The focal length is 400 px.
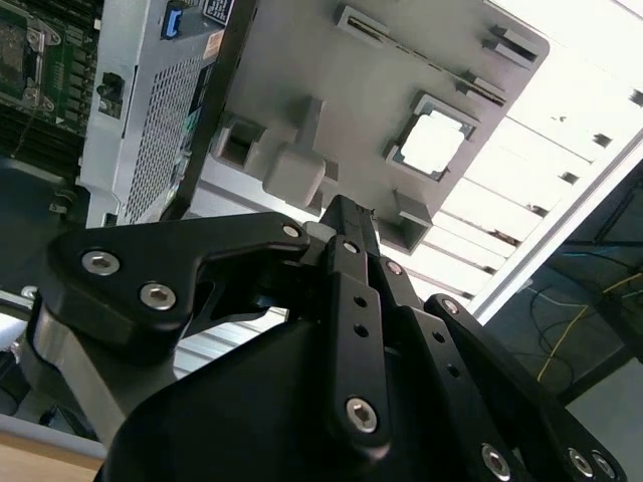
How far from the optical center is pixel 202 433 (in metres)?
0.056

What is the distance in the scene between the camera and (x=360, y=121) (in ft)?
1.120

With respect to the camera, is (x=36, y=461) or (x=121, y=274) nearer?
(x=121, y=274)

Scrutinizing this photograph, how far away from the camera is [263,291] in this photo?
0.355 feet

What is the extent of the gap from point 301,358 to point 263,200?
12.75 inches

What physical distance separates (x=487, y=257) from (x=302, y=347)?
382mm

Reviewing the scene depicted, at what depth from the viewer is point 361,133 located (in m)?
0.347

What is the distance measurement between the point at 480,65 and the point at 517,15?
4.2 cm

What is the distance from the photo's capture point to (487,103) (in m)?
0.309

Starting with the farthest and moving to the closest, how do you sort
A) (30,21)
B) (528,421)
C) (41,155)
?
(41,155), (30,21), (528,421)

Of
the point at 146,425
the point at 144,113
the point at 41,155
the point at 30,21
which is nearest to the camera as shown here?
the point at 146,425

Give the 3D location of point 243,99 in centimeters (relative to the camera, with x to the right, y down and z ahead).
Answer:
(-6.5, -11.8, 33.7)

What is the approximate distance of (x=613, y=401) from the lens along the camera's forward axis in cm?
158.9

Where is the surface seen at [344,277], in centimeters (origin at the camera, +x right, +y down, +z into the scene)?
(0.6, 1.0, 9.9)

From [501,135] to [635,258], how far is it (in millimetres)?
1367

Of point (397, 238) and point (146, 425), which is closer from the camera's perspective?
point (146, 425)

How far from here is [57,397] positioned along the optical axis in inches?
3.15

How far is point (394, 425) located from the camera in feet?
0.236

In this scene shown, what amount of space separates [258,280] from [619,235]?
5.091 ft

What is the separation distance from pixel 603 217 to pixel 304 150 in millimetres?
1390

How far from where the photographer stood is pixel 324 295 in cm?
9.8

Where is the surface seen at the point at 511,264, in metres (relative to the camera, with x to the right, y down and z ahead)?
(0.204, 0.027, 0.421)

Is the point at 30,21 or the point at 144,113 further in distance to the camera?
the point at 30,21
